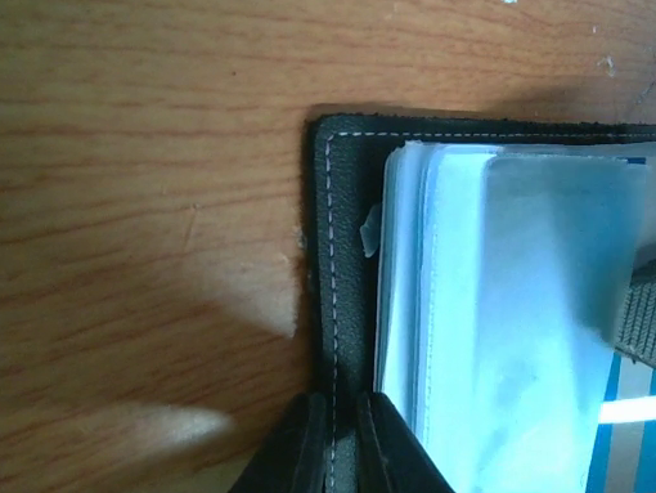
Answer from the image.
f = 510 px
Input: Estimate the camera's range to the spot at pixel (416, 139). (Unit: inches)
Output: 3.8 in
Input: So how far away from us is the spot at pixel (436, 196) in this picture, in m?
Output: 0.089 m
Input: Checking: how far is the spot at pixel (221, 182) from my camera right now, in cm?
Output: 8.0 cm
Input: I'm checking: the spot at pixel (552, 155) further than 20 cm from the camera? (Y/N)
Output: N
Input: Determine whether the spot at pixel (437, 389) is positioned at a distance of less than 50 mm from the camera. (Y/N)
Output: N
